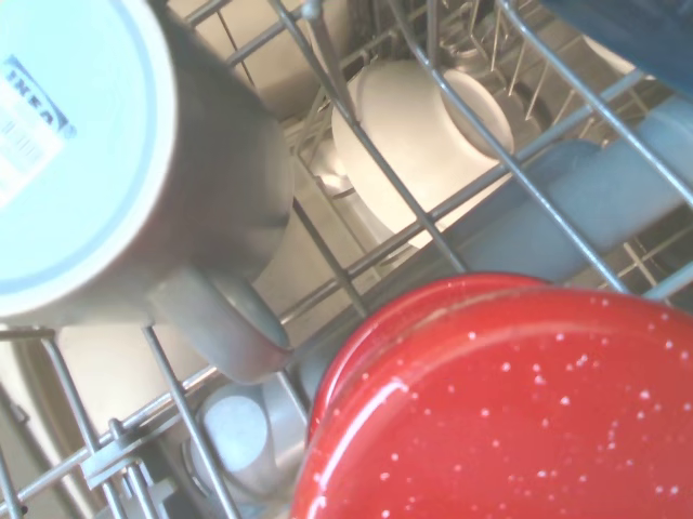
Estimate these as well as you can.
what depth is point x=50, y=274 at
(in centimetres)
11.9 centimetres.

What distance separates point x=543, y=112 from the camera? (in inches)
22.6 inches.

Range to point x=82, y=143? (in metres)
0.120 metres.

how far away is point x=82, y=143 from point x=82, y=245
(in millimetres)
19 millimetres.

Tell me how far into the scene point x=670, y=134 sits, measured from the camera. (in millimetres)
199 millimetres.

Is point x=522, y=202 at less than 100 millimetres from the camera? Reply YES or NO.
NO.

